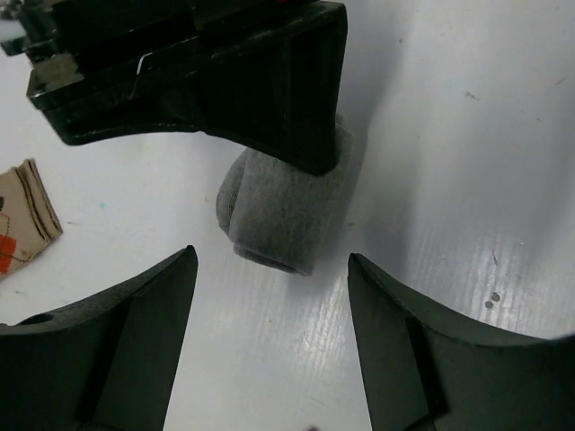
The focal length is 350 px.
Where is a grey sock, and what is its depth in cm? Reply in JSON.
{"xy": [274, 208], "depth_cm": 17.5}
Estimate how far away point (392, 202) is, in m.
0.199
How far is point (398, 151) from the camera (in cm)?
19.8
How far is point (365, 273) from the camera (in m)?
0.120
